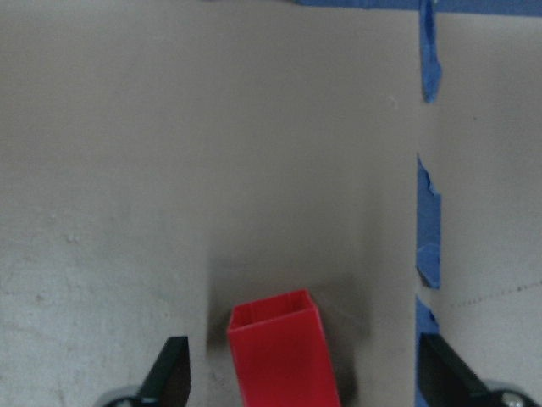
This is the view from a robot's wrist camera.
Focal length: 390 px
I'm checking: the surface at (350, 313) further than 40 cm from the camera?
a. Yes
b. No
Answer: b. No
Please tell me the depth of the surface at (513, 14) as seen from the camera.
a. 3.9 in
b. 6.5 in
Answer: b. 6.5 in
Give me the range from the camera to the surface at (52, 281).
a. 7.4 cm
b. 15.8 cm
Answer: b. 15.8 cm
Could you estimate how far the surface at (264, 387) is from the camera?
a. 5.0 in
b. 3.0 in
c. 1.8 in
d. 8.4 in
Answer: a. 5.0 in
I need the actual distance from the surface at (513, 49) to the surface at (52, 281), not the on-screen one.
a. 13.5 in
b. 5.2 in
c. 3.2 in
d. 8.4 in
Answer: d. 8.4 in
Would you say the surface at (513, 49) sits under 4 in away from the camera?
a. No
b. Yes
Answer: a. No
